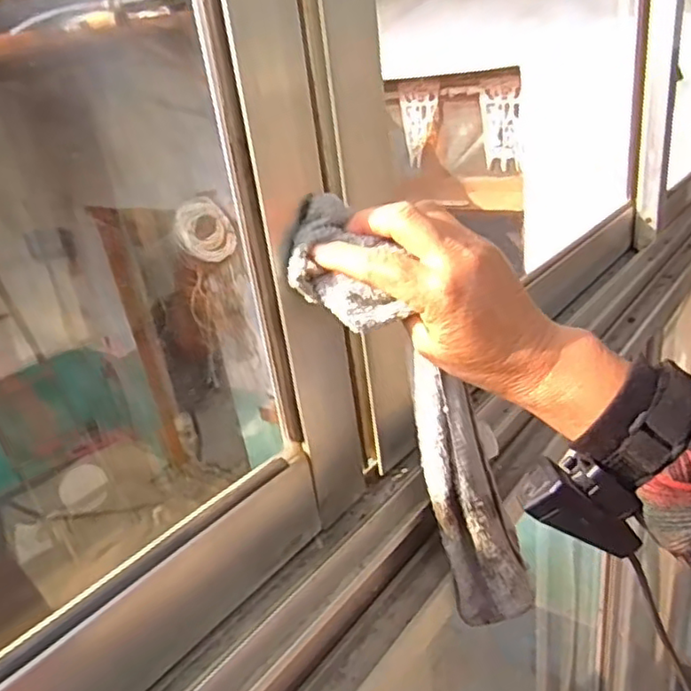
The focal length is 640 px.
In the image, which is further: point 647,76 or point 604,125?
point 604,125

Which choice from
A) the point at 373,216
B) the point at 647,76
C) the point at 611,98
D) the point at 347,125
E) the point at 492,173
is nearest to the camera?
the point at 373,216

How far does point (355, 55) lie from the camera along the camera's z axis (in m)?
0.399

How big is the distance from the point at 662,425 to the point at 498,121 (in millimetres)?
1735

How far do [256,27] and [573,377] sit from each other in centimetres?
24.7

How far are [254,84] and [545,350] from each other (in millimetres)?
211

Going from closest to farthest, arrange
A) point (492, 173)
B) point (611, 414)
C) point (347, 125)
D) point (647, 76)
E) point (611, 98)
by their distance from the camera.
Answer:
1. point (611, 414)
2. point (347, 125)
3. point (647, 76)
4. point (611, 98)
5. point (492, 173)

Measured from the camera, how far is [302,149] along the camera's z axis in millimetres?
375

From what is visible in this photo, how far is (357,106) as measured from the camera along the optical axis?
16.11 inches

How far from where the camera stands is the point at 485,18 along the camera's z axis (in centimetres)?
173.1

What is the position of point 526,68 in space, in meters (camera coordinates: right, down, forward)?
(0.496, -0.756, 1.730)

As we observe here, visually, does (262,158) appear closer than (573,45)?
Yes

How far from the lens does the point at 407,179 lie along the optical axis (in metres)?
2.144

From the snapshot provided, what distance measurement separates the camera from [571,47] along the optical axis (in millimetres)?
1576

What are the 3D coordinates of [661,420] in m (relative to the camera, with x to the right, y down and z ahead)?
(0.167, 0.039, 0.323)

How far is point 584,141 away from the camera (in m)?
1.669

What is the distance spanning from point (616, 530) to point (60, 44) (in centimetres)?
182.3

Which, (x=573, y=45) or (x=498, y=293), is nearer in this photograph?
(x=498, y=293)

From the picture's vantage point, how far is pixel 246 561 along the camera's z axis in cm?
39.0

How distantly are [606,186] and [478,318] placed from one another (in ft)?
5.033

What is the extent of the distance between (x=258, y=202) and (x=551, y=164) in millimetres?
1629

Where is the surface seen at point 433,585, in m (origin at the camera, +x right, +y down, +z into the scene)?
(0.064, 0.175, 0.454)

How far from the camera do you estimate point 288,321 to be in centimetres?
38.7
